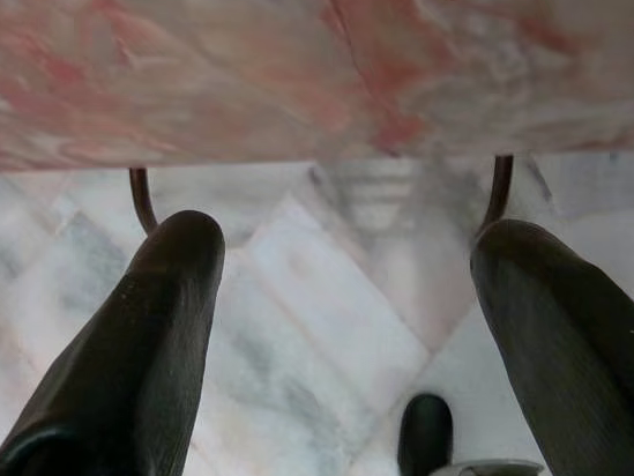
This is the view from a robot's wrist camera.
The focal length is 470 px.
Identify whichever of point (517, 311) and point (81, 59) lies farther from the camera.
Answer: point (81, 59)
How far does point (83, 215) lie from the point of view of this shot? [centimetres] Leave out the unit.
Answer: 72.2
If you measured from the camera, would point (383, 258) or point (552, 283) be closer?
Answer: point (552, 283)
